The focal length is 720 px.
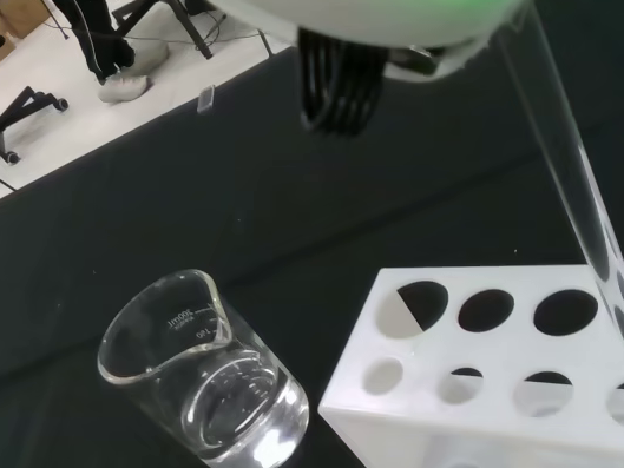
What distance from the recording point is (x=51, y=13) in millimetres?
5004

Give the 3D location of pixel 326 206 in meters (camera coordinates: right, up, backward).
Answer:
(0.010, 0.020, -0.523)

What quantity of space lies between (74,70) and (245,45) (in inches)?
56.13

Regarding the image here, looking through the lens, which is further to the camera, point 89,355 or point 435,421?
point 89,355

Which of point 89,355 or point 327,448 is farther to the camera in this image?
point 89,355

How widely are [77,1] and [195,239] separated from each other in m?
2.745

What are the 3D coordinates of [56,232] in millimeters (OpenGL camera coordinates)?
(-256, 1, -724)

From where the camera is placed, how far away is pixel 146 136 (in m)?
0.788

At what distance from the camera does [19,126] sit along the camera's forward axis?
370.2 cm

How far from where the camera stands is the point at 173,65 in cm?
318.8

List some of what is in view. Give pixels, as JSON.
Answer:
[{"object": "rod", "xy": [589, 212]}]

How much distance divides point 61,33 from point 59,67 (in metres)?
0.709

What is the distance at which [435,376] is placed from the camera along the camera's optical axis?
0.254 m

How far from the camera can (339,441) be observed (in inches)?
14.47

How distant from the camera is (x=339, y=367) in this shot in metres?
0.280

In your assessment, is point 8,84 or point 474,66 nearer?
point 474,66

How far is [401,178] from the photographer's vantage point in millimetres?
503

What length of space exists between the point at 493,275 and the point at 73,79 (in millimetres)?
3864
